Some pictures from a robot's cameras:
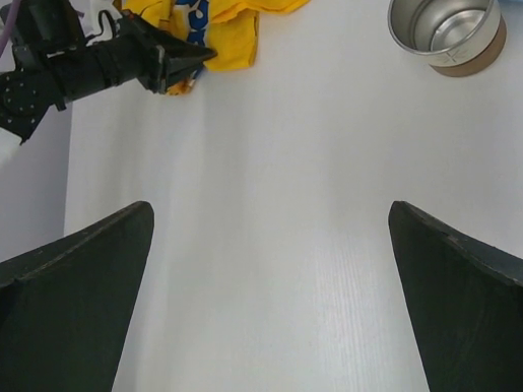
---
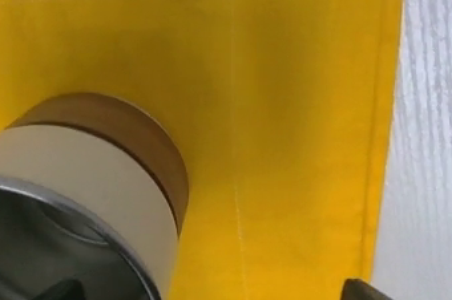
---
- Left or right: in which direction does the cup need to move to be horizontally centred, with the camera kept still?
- right
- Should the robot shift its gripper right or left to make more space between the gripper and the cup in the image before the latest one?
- left
